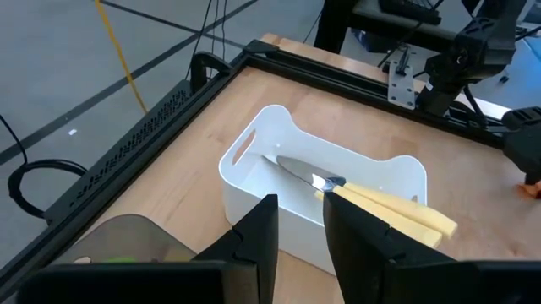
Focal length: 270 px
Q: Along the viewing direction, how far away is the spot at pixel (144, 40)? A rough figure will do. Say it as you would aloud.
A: Two hundred twenty-two centimetres
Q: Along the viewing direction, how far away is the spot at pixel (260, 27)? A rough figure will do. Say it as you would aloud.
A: Two hundred seventy-four centimetres
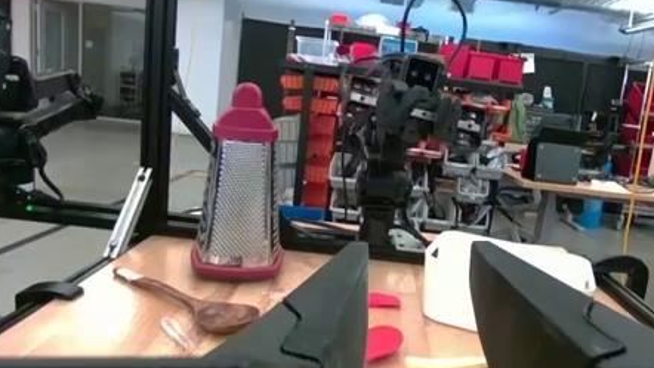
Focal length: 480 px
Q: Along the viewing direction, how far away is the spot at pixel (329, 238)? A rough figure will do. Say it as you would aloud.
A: Seventy-eight centimetres
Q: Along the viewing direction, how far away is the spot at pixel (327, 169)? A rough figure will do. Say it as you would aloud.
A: Two hundred eighty-three centimetres
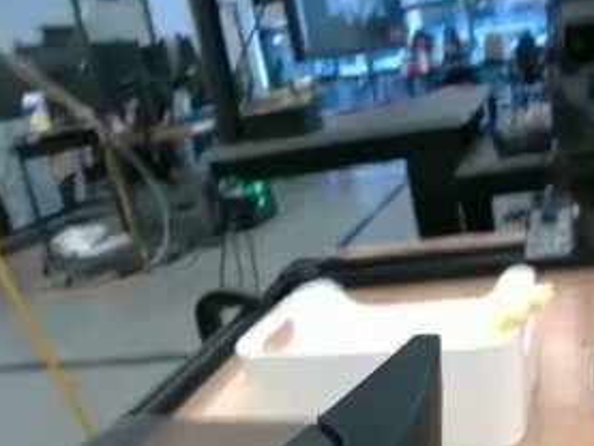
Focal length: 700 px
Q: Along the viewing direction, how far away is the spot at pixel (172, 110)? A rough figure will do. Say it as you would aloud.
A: Five hundred twenty-nine centimetres
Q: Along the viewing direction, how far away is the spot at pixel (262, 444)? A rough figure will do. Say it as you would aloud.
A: Thirty-eight centimetres
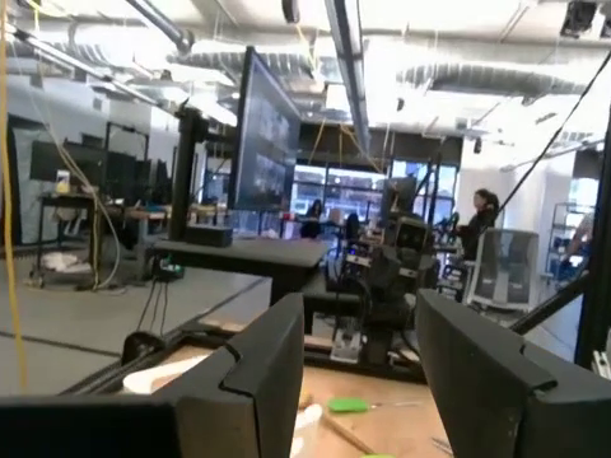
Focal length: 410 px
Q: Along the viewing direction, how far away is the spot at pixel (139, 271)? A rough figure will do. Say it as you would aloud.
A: Four hundred seventy-five centimetres
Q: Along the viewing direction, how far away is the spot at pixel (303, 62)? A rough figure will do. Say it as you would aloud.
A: Four hundred thirty-six centimetres
